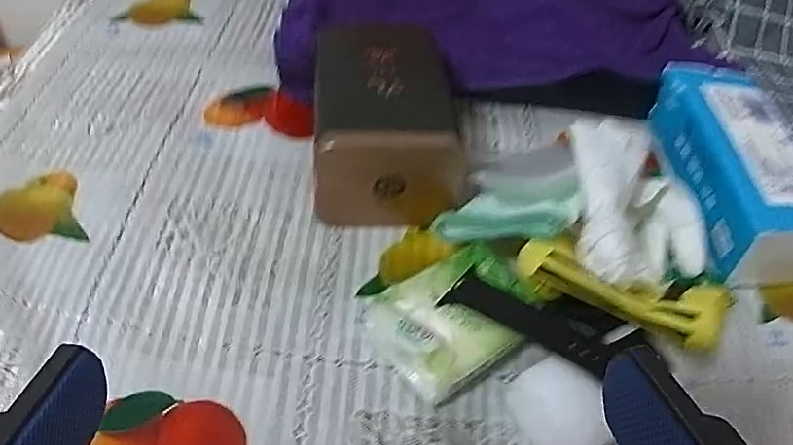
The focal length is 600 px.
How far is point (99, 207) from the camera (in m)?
0.342
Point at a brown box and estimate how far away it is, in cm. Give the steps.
Location: (381, 128)
Edges: (314, 126), (458, 126)
Apparent size = 458 − 314 = 144 px
Physical size ≈ 7.6 cm
Distance from the camera = focal length × physical size / apparent size = 600 × 7.6 / 144 = 31.7 cm
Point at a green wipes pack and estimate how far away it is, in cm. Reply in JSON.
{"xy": [440, 332], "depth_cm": 26.8}
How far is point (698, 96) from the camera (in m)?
0.359
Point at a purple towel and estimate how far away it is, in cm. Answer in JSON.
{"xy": [484, 12], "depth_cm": 51.7}
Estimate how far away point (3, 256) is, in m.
0.308
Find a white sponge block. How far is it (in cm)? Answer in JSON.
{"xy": [561, 405], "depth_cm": 23.8}
